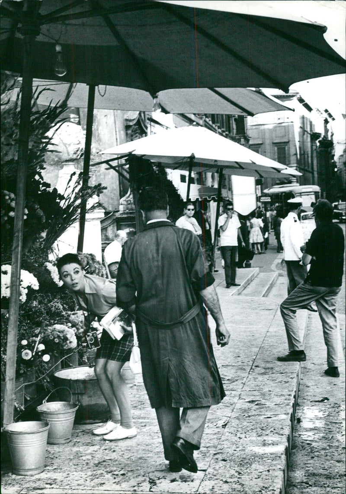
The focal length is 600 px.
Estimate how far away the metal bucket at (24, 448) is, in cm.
364.8
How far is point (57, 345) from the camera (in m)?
4.484
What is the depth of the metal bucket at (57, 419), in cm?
415.2
